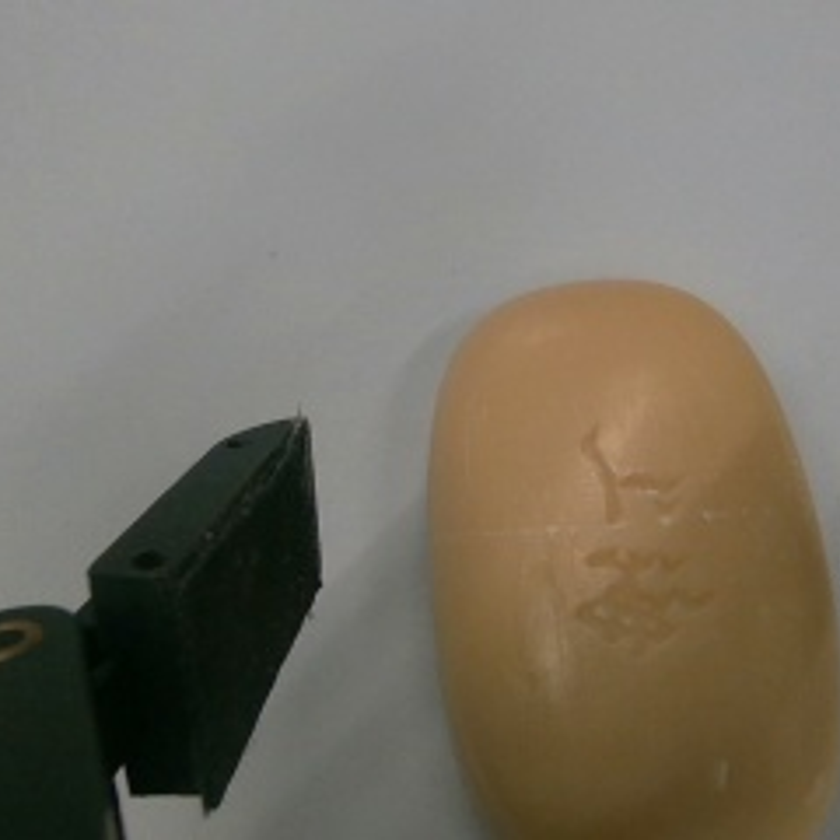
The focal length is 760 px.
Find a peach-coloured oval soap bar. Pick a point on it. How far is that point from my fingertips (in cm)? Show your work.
Where the fingertips would meet: pixel (569, 470), depth ≈ 11.4 cm
Peach-coloured oval soap bar: pixel (642, 638), depth ≈ 10.0 cm
Ahead = object depth - fingertip depth = 10.0 - 11.4 = -1.4 cm
Right of the fingertips ≈ 0.9 cm
Down from the fingertips ≈ 2.1 cm
Distance = √(ahead² + right² + down²) = √((-1.4)² + 0.9² + 2.1²) = 2.7 cm
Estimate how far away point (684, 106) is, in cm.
16.1
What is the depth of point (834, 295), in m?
0.145
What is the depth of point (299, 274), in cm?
15.0
